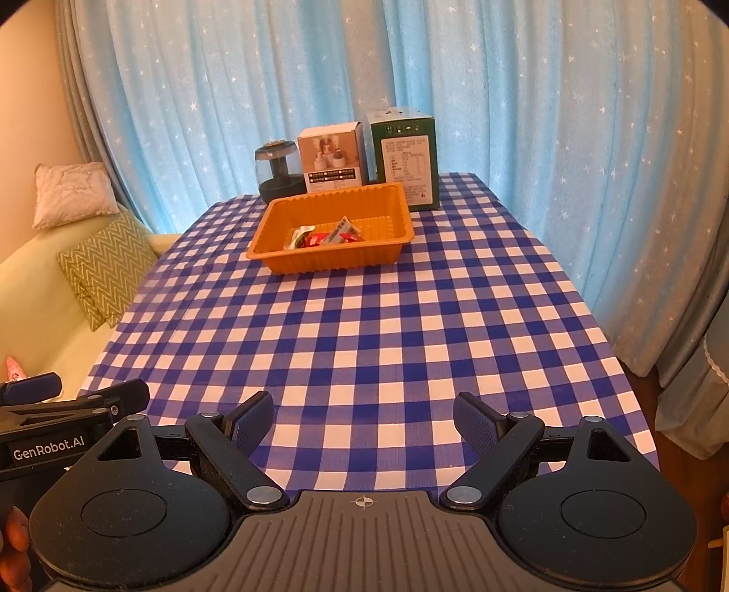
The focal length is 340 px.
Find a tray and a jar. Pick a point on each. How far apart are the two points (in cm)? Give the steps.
Tray: pixel (328, 260), depth ≈ 55.5 cm
Jar: pixel (278, 171), depth ≈ 80.0 cm
Offset across the image ≈ 32.1 cm
Depth offset = 80.0 − 55.5 = 24.5 cm
Total distance = √(offset across the image² + depth offset²) = √(32.1² + 24.5²) = 40.4 cm
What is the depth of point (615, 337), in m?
1.163
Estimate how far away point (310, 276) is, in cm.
57.0
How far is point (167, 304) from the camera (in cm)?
56.7
